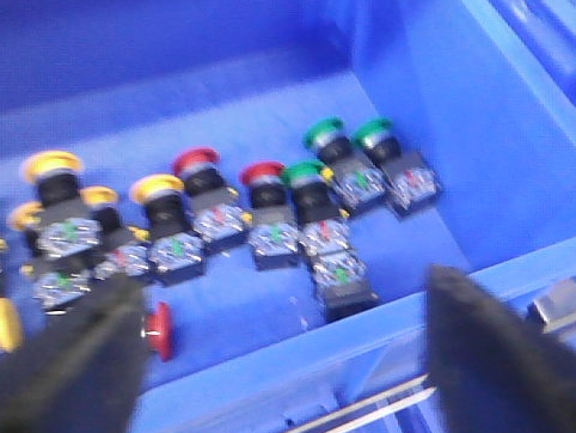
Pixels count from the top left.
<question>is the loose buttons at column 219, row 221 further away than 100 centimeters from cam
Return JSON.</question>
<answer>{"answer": false}</answer>
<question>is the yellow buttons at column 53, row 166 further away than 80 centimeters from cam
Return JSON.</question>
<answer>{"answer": false}</answer>
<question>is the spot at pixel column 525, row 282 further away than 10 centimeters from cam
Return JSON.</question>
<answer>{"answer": true}</answer>
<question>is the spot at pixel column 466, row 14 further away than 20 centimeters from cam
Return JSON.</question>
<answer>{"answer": true}</answer>
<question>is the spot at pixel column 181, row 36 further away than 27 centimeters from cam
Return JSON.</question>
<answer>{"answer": true}</answer>
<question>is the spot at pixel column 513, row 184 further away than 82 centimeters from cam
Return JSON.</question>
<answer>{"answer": false}</answer>
